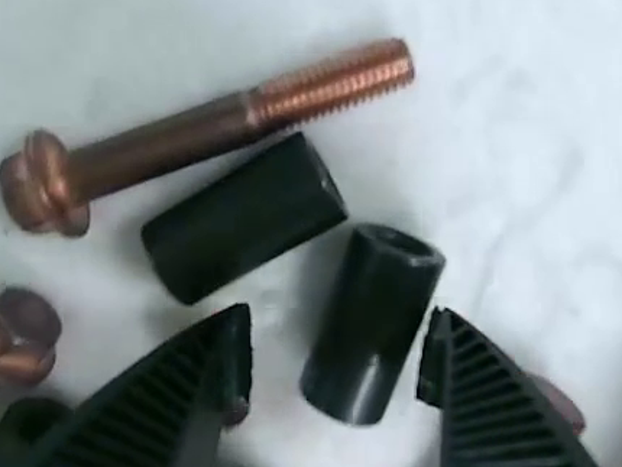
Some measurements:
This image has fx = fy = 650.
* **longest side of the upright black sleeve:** 3.7 cm.
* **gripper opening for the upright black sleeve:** 1.7 cm.
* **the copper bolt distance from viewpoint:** 11.4 cm.
